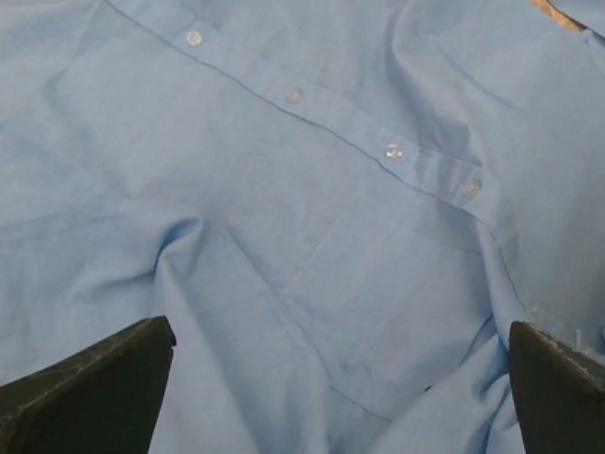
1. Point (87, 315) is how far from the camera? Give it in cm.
35.9
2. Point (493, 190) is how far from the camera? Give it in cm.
34.2
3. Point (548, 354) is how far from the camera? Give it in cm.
11.3
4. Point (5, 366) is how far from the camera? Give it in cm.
34.4
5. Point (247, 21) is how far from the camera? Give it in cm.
45.6
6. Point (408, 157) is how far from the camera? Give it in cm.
40.6
